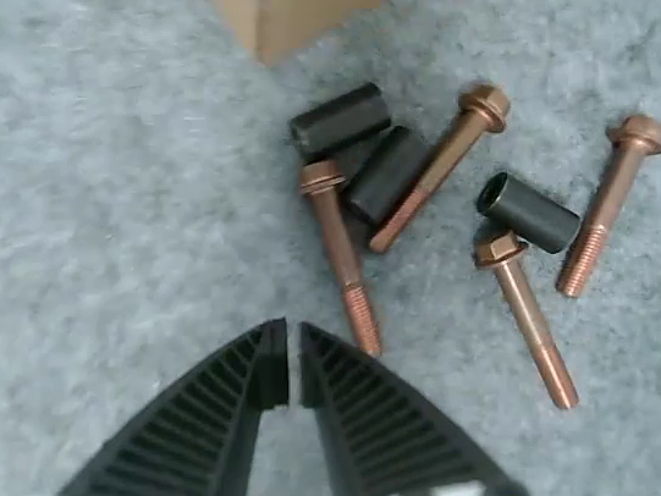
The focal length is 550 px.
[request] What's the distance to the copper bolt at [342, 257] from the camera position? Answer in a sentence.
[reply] From the lens, the copper bolt at [342, 257] is about 201 millimetres away.
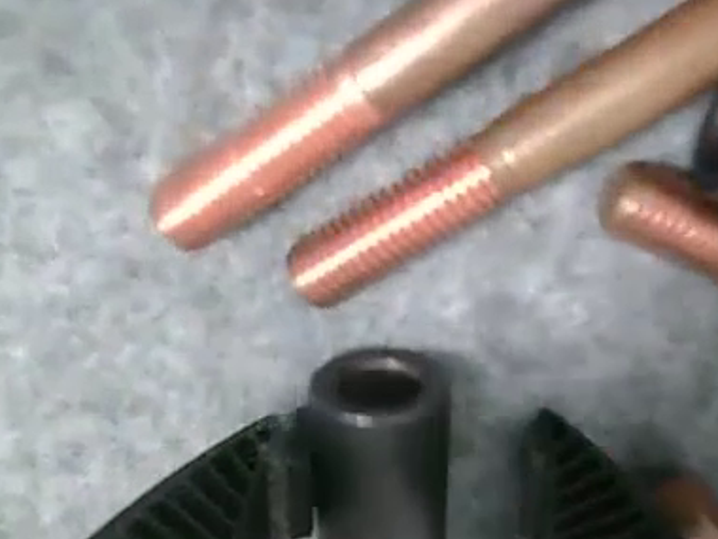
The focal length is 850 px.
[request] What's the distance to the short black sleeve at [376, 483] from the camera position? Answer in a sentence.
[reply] From the lens, the short black sleeve at [376, 483] is about 105 millimetres away.
